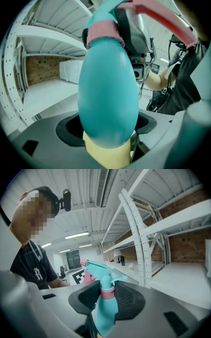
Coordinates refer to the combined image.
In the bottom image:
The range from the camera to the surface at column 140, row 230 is 365 mm.
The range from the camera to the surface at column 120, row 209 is 535 mm.
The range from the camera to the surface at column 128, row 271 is 688 mm.
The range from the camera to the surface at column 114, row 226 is 1035 mm.
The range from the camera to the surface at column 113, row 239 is 2177 mm.
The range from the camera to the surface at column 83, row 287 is 68 mm.
